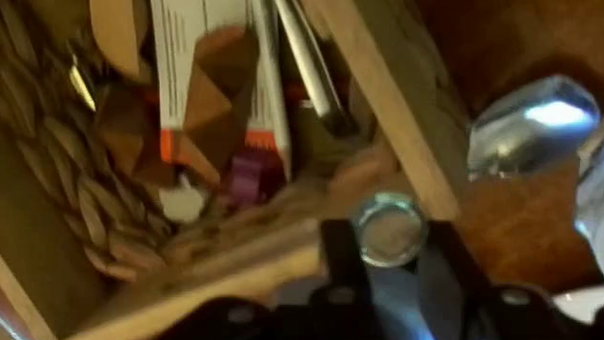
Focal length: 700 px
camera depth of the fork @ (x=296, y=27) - 0.32 meters.
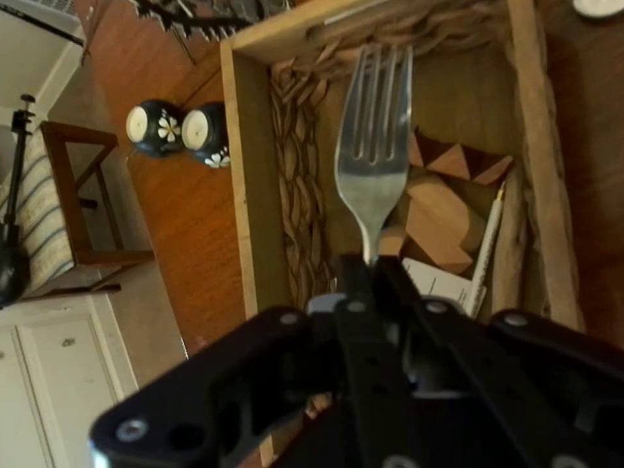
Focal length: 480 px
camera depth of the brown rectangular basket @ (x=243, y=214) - 0.32 meters.
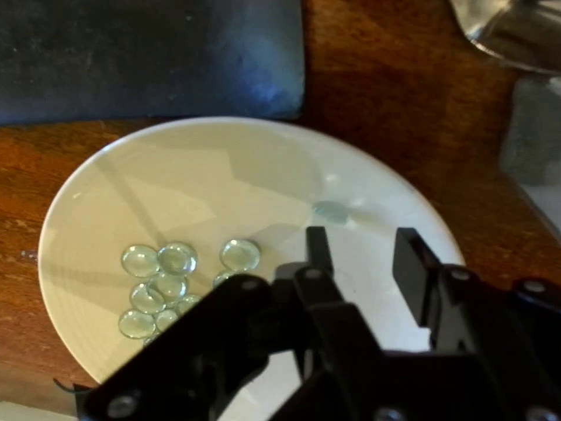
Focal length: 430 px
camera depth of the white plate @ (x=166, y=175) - 0.20 meters.
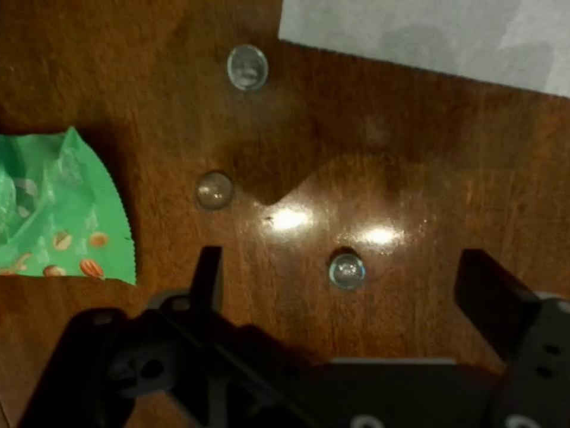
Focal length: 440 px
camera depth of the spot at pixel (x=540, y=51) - 0.19 meters.
